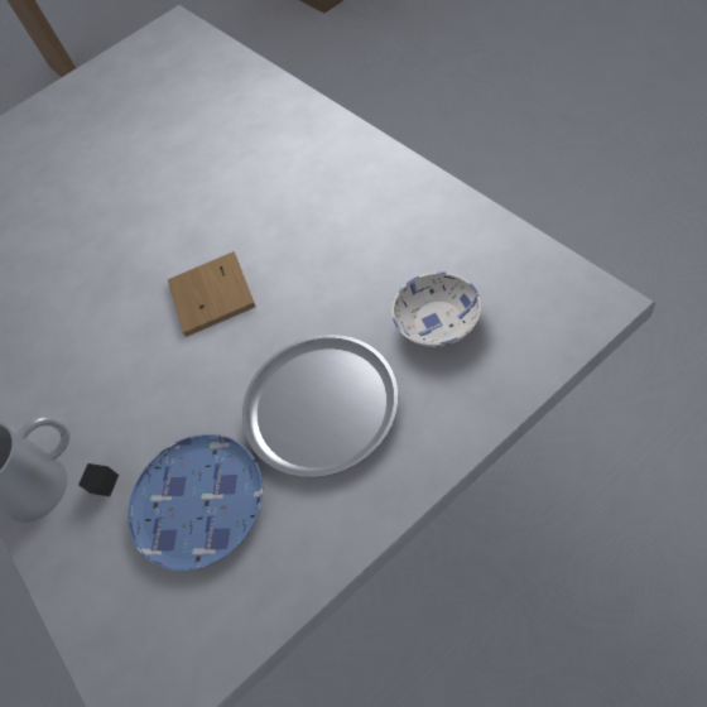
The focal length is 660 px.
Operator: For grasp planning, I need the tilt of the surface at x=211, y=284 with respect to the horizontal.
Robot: Approximately 0 degrees.
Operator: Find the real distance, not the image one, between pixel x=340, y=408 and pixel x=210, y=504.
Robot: Approximately 6.8 in.
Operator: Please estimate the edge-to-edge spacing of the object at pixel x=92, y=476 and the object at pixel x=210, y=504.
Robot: Approximately 1.2 in.
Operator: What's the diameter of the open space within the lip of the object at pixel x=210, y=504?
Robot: Approximately 5.8 in.
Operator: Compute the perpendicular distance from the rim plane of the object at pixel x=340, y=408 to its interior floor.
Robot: Approximately 0.4 in.
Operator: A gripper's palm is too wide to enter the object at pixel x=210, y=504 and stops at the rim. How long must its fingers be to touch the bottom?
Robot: Approximately 0.3 in.
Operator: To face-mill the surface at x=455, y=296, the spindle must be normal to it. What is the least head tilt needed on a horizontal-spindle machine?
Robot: Approximately 50 degrees.
